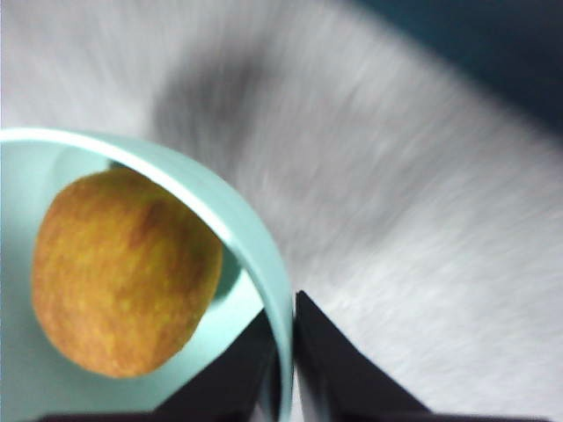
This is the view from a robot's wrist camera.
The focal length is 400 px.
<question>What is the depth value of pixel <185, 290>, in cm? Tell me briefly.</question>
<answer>Pixel <185, 290> sits 11.8 cm from the camera.</answer>
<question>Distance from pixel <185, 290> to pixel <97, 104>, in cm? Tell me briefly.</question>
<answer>Pixel <185, 290> lies at a distance from pixel <97, 104> of about 10.9 cm.</answer>
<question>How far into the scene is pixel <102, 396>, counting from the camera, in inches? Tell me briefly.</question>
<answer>Pixel <102, 396> lies at roughly 5.6 in from the camera.</answer>
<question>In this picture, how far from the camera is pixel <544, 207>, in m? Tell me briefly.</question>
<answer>Pixel <544, 207> is at a depth of 0.170 m.</answer>
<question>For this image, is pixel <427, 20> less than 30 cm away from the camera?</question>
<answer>Yes</answer>
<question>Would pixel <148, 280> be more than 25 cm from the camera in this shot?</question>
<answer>No</answer>
